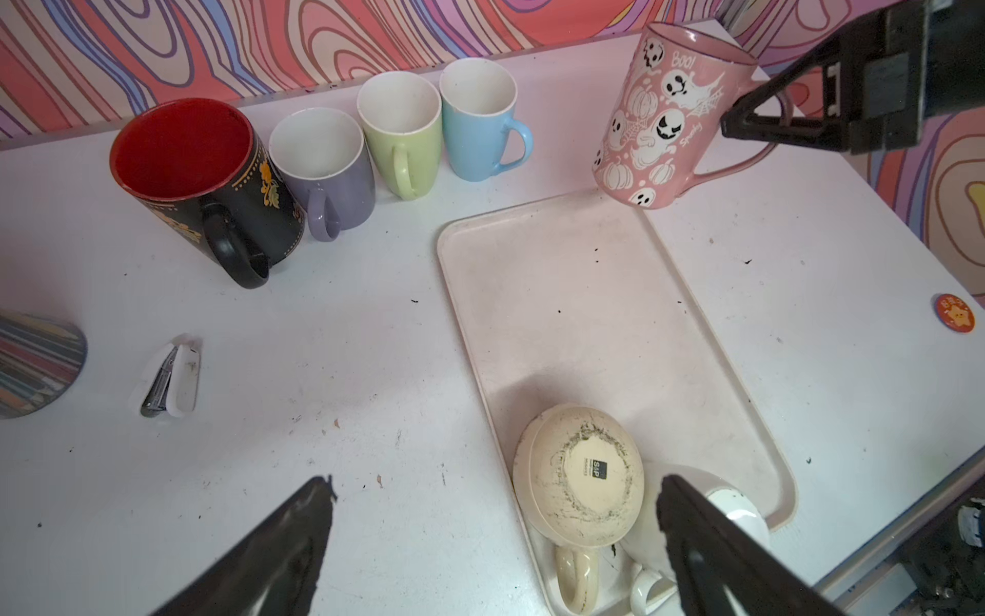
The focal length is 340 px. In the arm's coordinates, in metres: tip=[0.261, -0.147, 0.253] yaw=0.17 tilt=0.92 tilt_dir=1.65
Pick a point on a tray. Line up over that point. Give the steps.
Tray: pixel (583, 324)
Where the gripper would land: (460, 488)
Offset right in the image ≈ 0.130 m
Offset up in the image ≈ 0.151 m
Image right, in the arm's axes = (cos(yaw), sin(yaw)) = (cos(0.17), sin(0.17)) = (0.986, 0.169)
Image up, in the arm's axes = (-sin(yaw), cos(yaw)) = (-0.169, 0.986)
Move = offset right * image right + offset up * image up = 0.130 * (0.986, 0.169) + 0.151 * (-0.169, 0.986) = (0.103, 0.171) m
New position = tip + move = (0.261, -0.147) + (0.103, 0.171) = (0.364, 0.024) m
Distance to move = sqrt(0.103^2 + 0.171^2) = 0.200 m
Already lined up (within 0.02 m)? 0.200 >= 0.02, so no
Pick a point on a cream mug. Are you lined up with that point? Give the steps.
Cream mug: pixel (576, 463)
Where the gripper would land: (460, 488)
Offset right in the image ≈ 0.079 m
Offset up in the image ≈ 0.016 m
Image right, in the arm's axes = (cos(yaw), sin(yaw)) = (cos(0.17), sin(0.17)) = (0.986, 0.169)
Image up, in the arm's axes = (-sin(yaw), cos(yaw)) = (-0.169, 0.986)
Move = offset right * image right + offset up * image up = 0.079 * (0.986, 0.169) + 0.016 * (-0.169, 0.986) = (0.075, 0.029) m
New position = tip + move = (0.261, -0.147) + (0.075, 0.029) = (0.336, -0.118) m
Distance to move = sqrt(0.075^2 + 0.029^2) = 0.080 m
Lined up (within 0.02 m)? 0.080 >= 0.02, so no
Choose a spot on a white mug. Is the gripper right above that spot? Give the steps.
White mug: pixel (644, 542)
Where the gripper would land: (460, 488)
Offset right in the image ≈ 0.142 m
Offset up in the image ≈ -0.036 m
Image right, in the arm's axes = (cos(yaw), sin(yaw)) = (cos(0.17), sin(0.17)) = (0.986, 0.169)
Image up, in the arm's axes = (-sin(yaw), cos(yaw)) = (-0.169, 0.986)
Move = offset right * image right + offset up * image up = 0.142 * (0.986, 0.169) + (-0.036) * (-0.169, 0.986) = (0.146, -0.011) m
New position = tip + move = (0.261, -0.147) + (0.146, -0.011) = (0.407, -0.158) m
Distance to move = sqrt(0.146^2 + (-0.011)^2) = 0.146 m
Lined up (within 0.02 m)? 0.146 >= 0.02, so no
